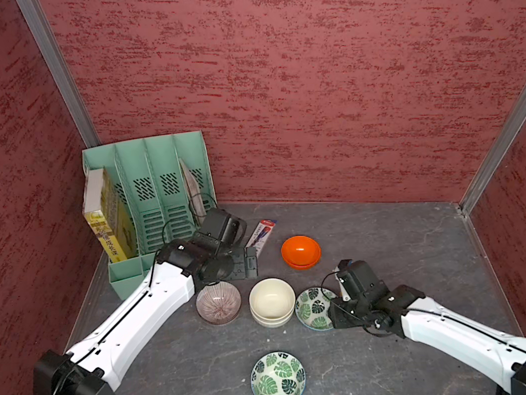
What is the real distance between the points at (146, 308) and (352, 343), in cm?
59.4
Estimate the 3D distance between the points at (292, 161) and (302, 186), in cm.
11.5
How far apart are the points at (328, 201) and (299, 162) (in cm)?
19.7
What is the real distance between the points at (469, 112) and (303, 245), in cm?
59.2
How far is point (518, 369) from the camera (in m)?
0.45
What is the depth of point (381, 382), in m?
0.86
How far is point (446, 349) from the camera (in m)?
0.55
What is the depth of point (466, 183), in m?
1.21
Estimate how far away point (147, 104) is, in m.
0.99
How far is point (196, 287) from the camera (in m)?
0.56
